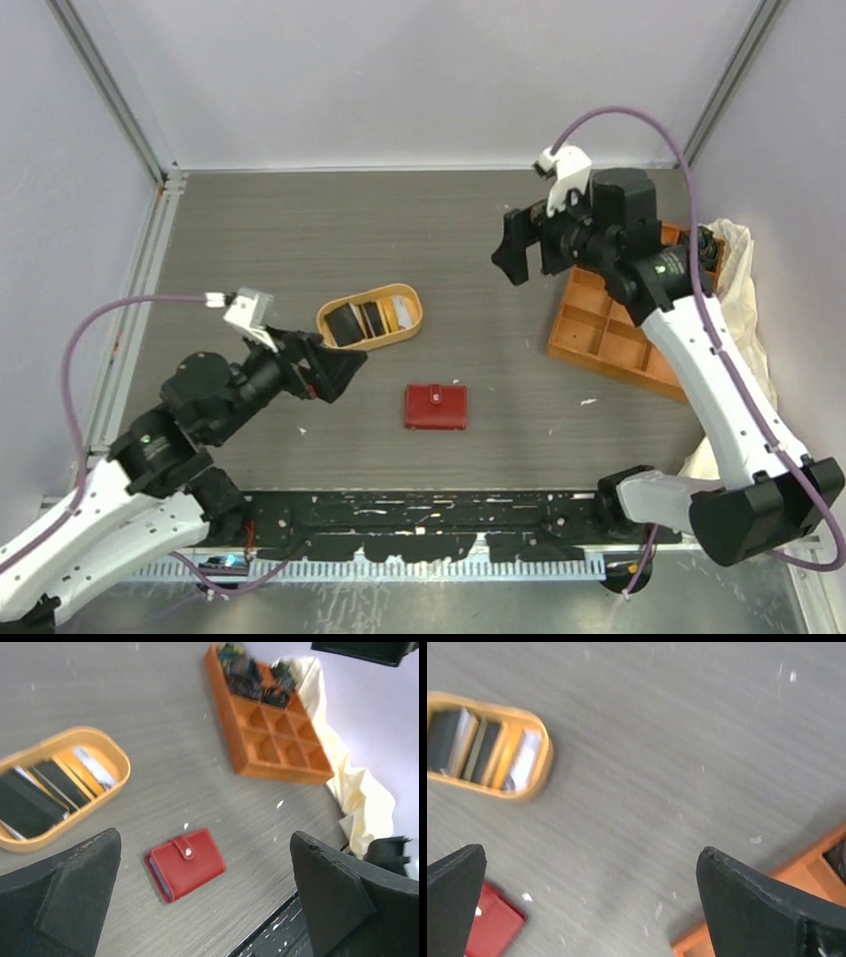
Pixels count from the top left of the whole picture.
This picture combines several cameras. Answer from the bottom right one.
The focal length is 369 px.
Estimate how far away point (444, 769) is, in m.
0.440
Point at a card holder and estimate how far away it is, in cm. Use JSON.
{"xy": [491, 928], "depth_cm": 41.3}
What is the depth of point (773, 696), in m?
0.449
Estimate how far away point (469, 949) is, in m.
0.410
